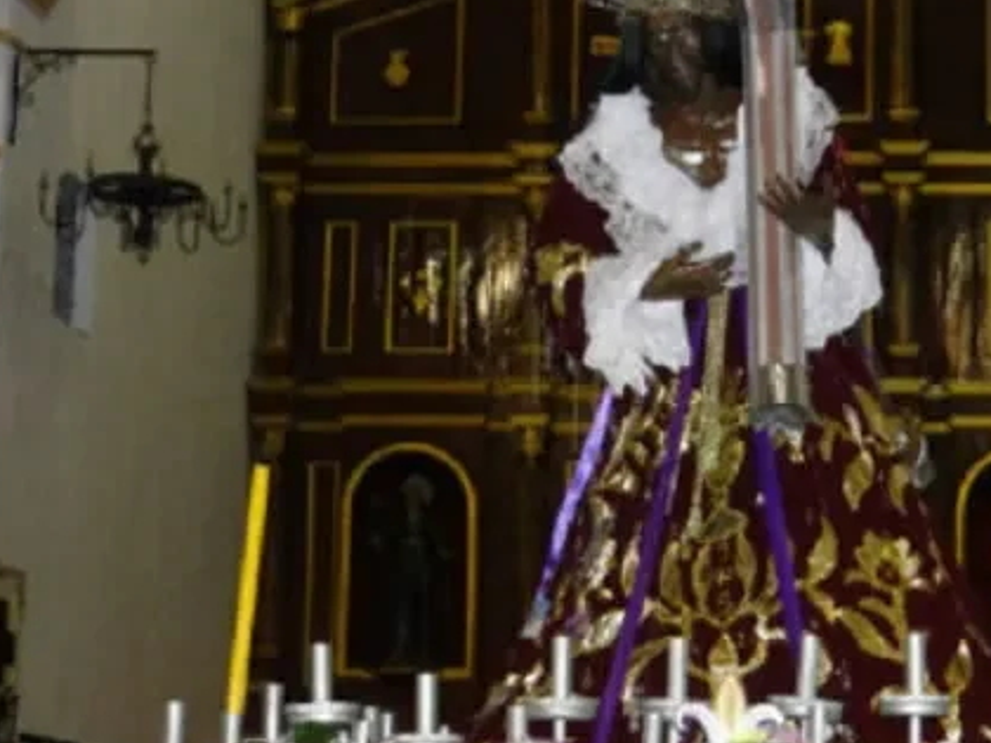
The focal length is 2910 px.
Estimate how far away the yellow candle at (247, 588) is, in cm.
356.8
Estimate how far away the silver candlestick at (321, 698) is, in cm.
395.1
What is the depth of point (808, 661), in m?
3.910
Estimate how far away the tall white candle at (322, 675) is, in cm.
404.3
